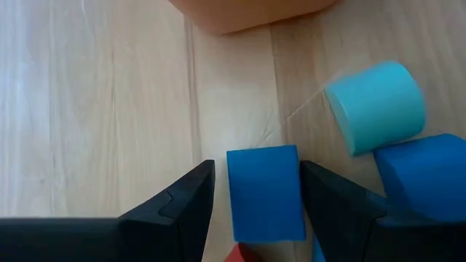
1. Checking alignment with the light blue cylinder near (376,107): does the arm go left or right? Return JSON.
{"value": "right"}
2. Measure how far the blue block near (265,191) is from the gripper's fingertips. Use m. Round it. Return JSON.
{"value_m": 0.01}
